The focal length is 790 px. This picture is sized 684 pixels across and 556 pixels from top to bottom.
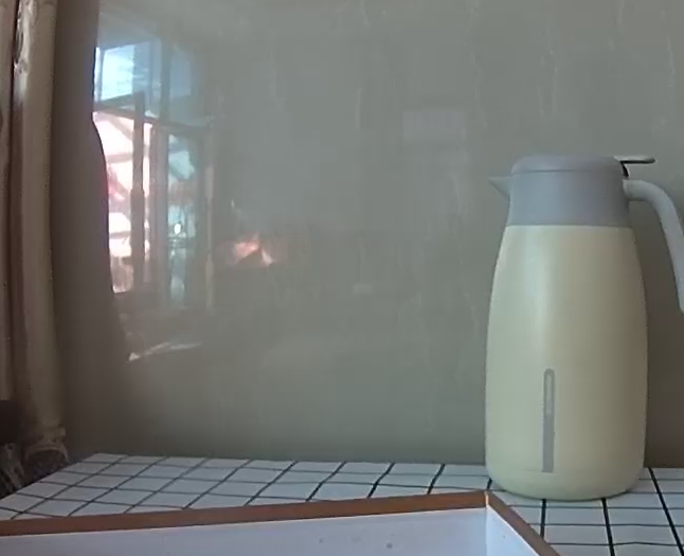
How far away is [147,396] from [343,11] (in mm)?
454

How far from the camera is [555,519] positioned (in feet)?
1.83

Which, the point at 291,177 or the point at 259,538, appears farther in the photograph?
the point at 291,177

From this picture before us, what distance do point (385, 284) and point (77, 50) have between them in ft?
1.55

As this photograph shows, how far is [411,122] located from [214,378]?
33.0 cm

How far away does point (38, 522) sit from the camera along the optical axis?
45.6 cm

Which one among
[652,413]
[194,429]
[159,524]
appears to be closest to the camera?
[159,524]

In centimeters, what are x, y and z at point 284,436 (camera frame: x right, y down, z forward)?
(-6.1, 16.1, 81.3)

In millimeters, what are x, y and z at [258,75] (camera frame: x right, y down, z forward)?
(-94, -214, 824)

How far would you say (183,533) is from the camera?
1.516 ft

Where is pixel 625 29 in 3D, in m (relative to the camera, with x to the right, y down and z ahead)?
(0.259, -0.254, 0.721)

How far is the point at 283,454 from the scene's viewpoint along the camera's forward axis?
81.3 cm

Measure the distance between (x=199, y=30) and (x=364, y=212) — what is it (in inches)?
11.26

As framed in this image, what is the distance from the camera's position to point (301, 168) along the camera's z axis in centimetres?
81.0

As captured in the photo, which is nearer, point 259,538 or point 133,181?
point 259,538

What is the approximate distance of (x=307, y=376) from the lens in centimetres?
80.6

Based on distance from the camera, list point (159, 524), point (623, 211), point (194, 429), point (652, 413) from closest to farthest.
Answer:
1. point (159, 524)
2. point (623, 211)
3. point (652, 413)
4. point (194, 429)

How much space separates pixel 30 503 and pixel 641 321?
550 mm

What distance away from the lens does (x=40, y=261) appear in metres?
0.86

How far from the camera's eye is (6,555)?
1.478 ft

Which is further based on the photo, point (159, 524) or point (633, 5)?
point (633, 5)

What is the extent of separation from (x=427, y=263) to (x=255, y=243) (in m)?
0.18

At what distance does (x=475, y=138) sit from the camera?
2.496 feet
